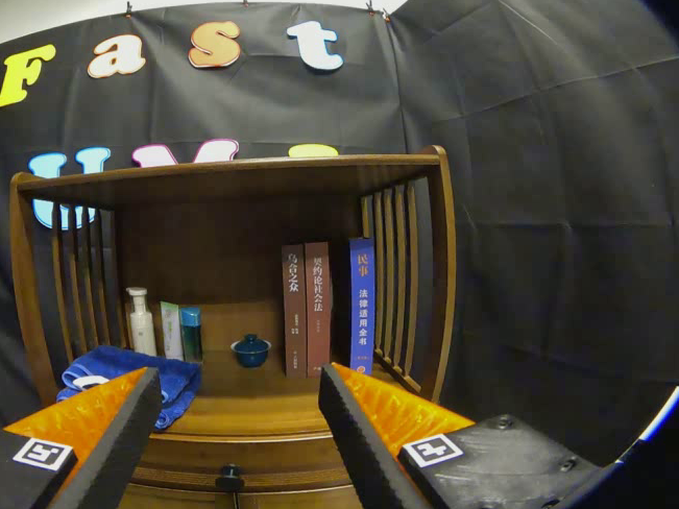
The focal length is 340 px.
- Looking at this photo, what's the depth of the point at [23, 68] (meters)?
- 0.751 m.
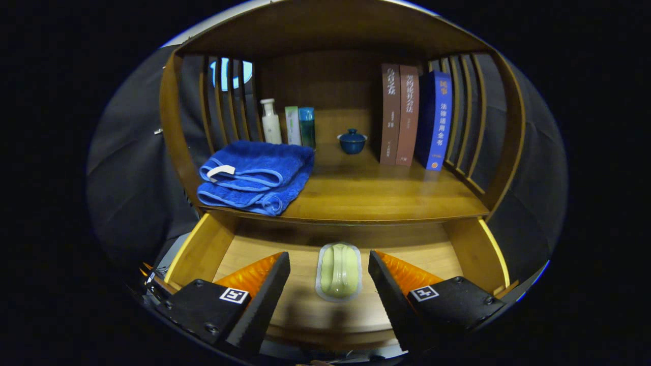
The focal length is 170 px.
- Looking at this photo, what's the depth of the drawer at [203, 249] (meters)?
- 0.217 m.
